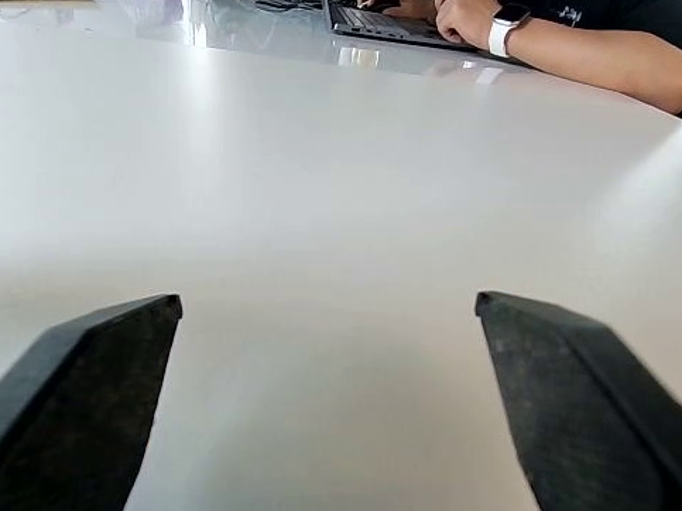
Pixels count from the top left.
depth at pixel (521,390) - 0.080m
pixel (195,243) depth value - 0.170m
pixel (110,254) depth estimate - 0.157m
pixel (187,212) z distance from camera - 0.187m
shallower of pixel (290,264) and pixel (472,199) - pixel (290,264)
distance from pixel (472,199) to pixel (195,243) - 0.147m
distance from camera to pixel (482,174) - 0.268m
